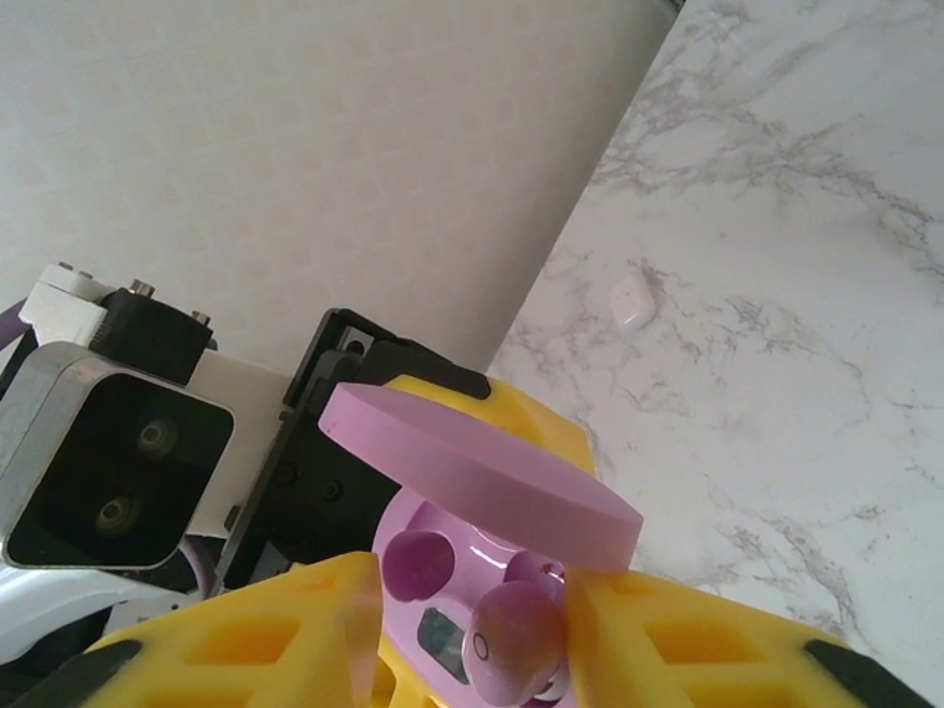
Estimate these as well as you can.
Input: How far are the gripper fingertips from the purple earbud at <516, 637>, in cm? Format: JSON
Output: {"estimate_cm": 1.1}
